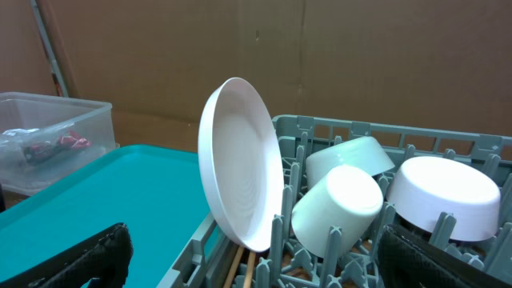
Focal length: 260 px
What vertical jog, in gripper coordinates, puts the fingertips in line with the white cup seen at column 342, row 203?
73 mm down
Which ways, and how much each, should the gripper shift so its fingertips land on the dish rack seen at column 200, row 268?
43 mm to the left, then 107 mm down, then 75 mm forward
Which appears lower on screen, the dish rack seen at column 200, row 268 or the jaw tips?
the dish rack seen at column 200, row 268
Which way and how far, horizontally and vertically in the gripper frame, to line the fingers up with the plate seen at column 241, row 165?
16 mm to the left, then 78 mm down
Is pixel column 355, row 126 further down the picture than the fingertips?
no
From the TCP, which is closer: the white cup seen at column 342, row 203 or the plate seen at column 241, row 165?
the white cup
